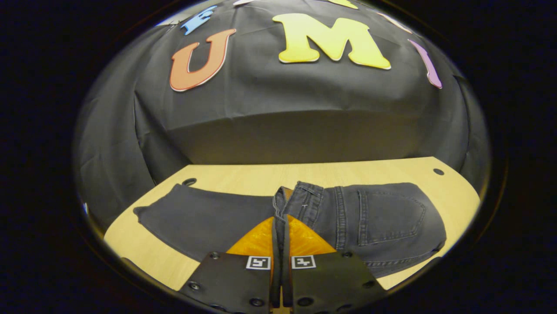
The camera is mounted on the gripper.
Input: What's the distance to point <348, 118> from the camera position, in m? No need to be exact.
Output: Approximately 0.40 m.
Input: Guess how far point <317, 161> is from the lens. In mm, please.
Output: Approximately 537 mm.
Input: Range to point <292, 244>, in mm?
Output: Approximately 85 mm.
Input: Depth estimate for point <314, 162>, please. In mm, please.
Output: Approximately 540 mm.
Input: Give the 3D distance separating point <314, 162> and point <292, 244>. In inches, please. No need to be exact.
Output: Approximately 19 in.
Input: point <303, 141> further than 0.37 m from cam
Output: Yes.
